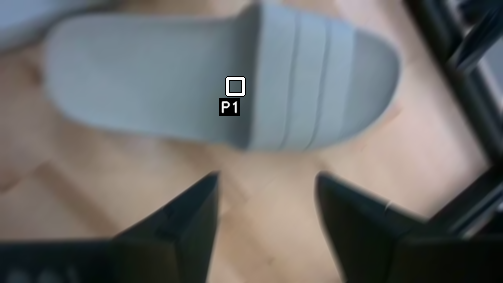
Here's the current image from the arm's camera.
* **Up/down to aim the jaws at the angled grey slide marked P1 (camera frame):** up
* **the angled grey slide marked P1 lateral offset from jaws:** left by 0.02 metres
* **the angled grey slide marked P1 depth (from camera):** 0.19 metres
